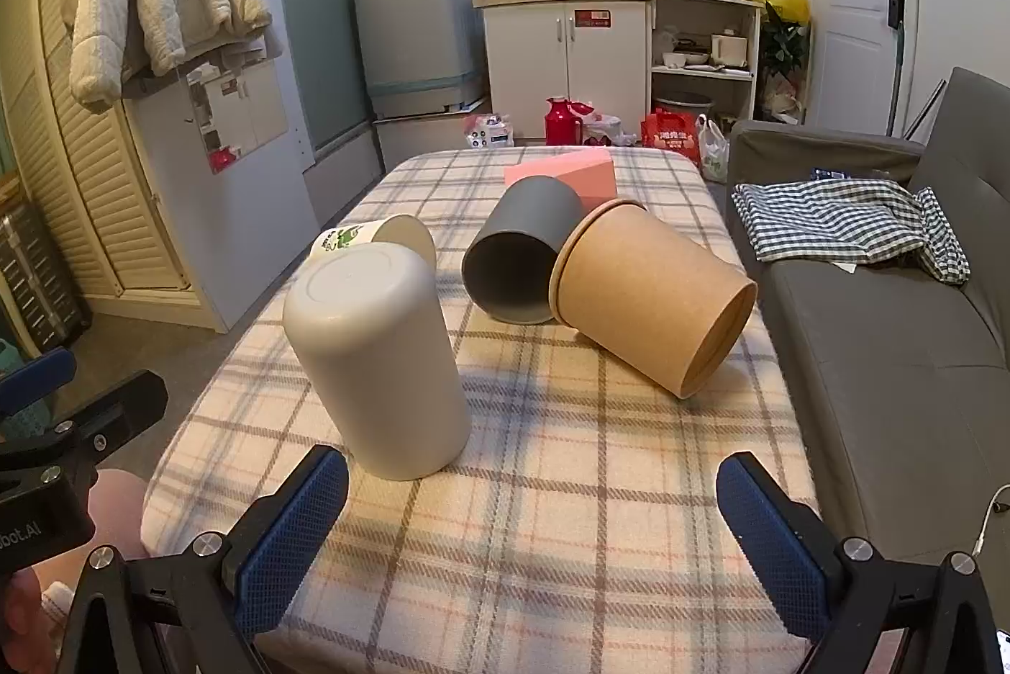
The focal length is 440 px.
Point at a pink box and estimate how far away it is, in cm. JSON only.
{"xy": [588, 169], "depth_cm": 36.7}
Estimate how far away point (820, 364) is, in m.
0.519
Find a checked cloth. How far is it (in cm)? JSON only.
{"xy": [564, 585], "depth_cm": 16.4}
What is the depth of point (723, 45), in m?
1.581
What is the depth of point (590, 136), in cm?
162.7
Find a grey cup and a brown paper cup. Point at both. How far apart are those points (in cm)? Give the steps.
Grey cup: pixel (508, 263), depth ~ 31.9 cm
Brown paper cup: pixel (632, 283), depth ~ 21.3 cm
Gap in the image plane ~ 7.1 cm
Depth gap = 31.9 - 21.3 = 10.6 cm
Straight-line distance = sqrt(gap in the image plane**2 + depth gap**2) = sqrt(7.1**2 + 10.6**2) = 12.8 cm
